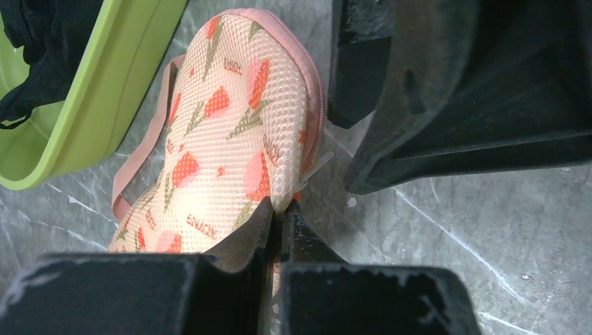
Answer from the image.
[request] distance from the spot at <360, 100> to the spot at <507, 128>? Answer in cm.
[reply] 6.5 cm
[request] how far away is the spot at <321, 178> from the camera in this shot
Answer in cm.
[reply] 23.3 cm
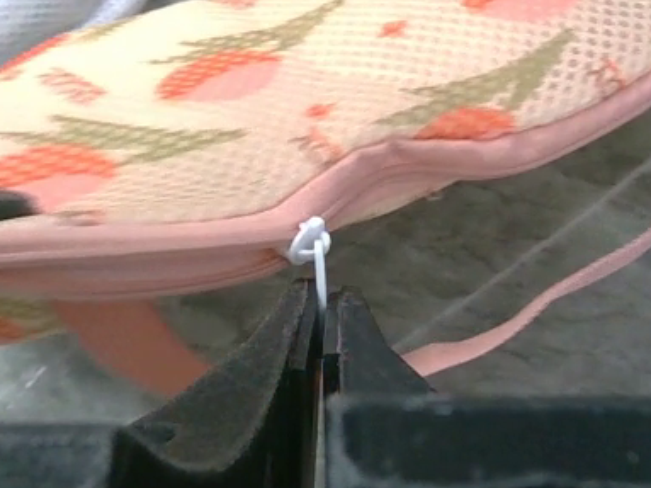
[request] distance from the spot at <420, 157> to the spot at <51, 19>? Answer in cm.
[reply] 23.0 cm
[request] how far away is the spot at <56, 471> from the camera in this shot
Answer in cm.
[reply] 3.3 cm
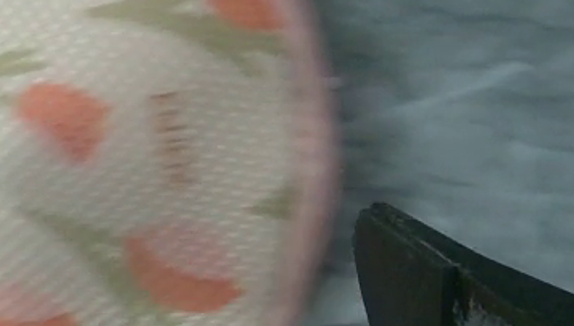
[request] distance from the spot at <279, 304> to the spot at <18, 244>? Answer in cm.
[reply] 6.4 cm
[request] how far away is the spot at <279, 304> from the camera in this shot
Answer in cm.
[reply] 16.5 cm
